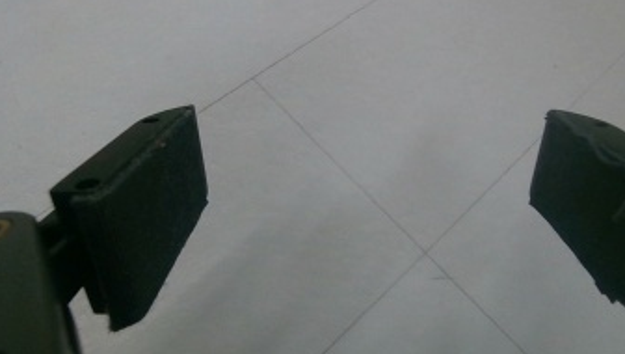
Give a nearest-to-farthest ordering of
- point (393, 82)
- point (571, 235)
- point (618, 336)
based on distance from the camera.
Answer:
point (571, 235), point (618, 336), point (393, 82)

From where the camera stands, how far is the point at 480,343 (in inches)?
4.54

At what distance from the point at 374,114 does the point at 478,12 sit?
73 mm

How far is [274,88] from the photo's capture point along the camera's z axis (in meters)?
0.156

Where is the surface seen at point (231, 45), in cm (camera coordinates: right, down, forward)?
(-3.2, -5.3, 16.5)

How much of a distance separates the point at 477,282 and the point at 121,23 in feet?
0.552

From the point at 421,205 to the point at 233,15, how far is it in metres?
0.111

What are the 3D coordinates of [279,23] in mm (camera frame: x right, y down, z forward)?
(-13, -65, 170)

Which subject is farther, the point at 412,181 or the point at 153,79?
the point at 153,79

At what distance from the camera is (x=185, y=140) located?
9.3 centimetres

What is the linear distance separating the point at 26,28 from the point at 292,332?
0.160 metres

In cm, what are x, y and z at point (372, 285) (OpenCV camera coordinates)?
(1.9, 3.3, 12.3)

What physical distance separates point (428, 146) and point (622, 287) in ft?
0.278

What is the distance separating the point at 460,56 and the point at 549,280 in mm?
92

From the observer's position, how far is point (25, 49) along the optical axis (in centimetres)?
16.5

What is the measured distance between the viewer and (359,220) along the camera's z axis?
132mm

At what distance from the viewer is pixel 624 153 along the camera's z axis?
0.065 metres

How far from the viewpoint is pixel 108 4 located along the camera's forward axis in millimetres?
175

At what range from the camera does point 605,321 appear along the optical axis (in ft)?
0.383

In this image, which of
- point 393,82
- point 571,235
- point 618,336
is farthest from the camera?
point 393,82

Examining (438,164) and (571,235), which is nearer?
(571,235)

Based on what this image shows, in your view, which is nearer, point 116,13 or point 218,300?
point 218,300

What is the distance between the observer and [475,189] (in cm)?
13.6
